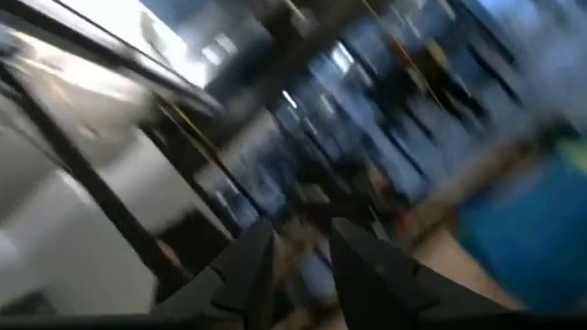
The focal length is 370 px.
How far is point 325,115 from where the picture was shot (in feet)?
10.90

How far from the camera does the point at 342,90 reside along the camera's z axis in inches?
129.22

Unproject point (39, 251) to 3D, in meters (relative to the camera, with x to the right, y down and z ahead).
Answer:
(-2.591, 0.878, 3.655)

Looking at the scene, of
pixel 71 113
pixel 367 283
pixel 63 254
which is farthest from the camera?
pixel 63 254

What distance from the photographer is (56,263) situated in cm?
365.2

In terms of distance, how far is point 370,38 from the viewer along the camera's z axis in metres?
3.21

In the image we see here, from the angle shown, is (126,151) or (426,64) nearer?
(426,64)

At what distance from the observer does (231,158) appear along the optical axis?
3451 millimetres

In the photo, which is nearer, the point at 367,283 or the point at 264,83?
the point at 367,283

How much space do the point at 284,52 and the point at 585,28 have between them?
2226 mm

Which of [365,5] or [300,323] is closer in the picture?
[300,323]

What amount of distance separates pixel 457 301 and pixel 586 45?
3.46 metres

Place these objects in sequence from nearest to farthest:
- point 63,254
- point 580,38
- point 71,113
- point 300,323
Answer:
point 300,323, point 580,38, point 71,113, point 63,254

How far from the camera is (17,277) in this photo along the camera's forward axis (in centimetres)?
355.0

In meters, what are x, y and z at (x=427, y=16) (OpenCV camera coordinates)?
(1.078, -1.194, 3.066)

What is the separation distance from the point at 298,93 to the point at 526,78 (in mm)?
1771

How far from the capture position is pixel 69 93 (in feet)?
10.22

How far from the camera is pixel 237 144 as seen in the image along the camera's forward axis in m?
3.44

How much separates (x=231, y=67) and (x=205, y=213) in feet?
4.46

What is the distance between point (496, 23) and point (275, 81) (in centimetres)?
180.2

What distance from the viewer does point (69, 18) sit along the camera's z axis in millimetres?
1578

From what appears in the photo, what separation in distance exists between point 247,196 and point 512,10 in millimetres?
2575

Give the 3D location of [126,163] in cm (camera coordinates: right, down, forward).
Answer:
(-161.0, -1.2, 353.3)
